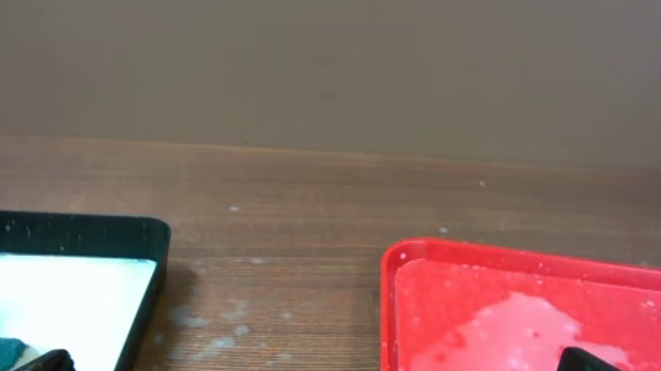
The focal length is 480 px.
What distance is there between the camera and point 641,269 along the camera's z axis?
1.379 feet

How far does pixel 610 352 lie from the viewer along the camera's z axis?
33.9cm

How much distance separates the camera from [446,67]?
58.1 cm

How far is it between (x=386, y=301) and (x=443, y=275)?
75mm

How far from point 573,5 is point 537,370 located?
428mm

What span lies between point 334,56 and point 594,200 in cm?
35.0

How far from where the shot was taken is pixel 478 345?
334 mm

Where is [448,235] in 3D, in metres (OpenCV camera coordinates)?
(0.114, 0.049, 0.464)

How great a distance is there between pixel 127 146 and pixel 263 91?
0.180 metres

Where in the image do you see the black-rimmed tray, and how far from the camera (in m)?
(25, 221), 0.360 m

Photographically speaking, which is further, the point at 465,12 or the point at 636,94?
the point at 636,94

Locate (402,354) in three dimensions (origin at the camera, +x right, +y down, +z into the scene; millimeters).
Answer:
(49, 116, 321)

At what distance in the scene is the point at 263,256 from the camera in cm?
40.7

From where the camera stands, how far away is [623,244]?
0.481 meters

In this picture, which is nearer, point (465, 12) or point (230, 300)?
point (230, 300)

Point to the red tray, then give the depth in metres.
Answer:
[389,352], 0.316 metres

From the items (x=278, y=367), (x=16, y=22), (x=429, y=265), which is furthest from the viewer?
(x=16, y=22)

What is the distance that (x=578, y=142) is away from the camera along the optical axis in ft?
2.107

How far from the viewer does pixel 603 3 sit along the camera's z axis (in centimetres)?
55.4
